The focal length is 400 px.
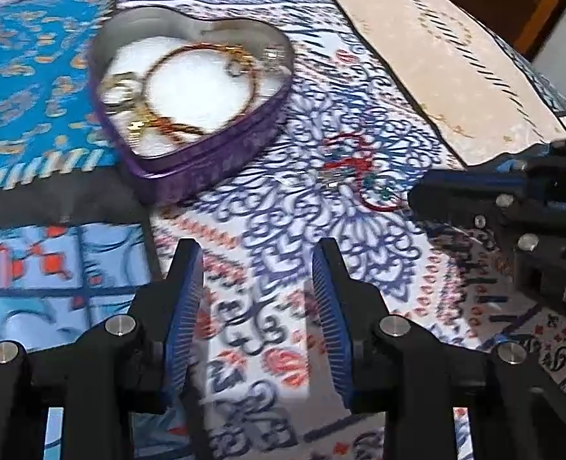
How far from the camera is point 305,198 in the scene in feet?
0.565

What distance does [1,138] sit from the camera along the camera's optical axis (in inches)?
6.24

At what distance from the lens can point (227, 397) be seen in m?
0.134

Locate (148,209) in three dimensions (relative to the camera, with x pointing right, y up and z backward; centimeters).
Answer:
(-5.9, 0.8, -16.8)

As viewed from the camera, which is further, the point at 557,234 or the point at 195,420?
the point at 195,420

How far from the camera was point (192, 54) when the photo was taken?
0.179m

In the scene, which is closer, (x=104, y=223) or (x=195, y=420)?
(x=195, y=420)

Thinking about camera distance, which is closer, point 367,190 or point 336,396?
point 336,396

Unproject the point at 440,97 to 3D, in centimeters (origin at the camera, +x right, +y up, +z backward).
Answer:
(10.8, 8.4, -24.1)

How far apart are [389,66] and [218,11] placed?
0.400 ft

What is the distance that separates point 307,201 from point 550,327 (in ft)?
0.414

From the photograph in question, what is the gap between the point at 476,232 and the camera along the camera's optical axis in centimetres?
13.8

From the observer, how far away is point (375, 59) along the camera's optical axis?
0.800ft

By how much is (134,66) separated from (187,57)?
0.027 meters

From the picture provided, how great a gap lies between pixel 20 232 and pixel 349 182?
0.477ft

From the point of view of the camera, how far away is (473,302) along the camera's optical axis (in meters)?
0.153

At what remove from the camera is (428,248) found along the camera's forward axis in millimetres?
168
